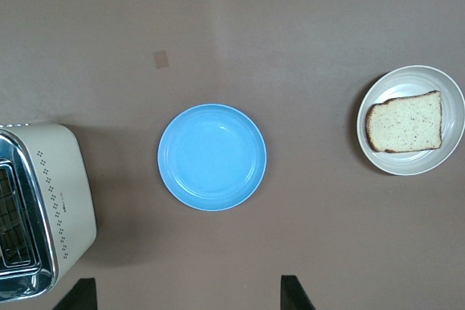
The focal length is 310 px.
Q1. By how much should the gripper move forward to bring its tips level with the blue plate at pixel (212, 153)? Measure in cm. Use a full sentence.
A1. Counting only the direction the gripper points, the blue plate at pixel (212, 153) is ahead of the jaw tips by 42.7 centimetres.

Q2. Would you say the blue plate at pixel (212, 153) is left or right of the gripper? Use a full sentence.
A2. Relative to the end effector, the blue plate at pixel (212, 153) falls on the right.

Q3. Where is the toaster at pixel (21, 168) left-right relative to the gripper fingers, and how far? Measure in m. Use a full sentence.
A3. The lateral move that lines the hand up with the toaster at pixel (21, 168) is 0.243 metres left.

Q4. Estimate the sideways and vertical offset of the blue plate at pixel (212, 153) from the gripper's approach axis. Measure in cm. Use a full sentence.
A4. In the gripper's own frame, pointing the fingers straight at the blue plate at pixel (212, 153) calls for a shift of 1.3 centimetres right and 4.7 centimetres up.

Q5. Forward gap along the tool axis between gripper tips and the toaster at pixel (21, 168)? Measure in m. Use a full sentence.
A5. The fingertips would draw level with the toaster at pixel (21, 168) after a forward move of 0.253 metres.

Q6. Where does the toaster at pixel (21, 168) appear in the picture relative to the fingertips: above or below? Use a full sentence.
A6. The toaster at pixel (21, 168) appears above the fingertips in the picture.

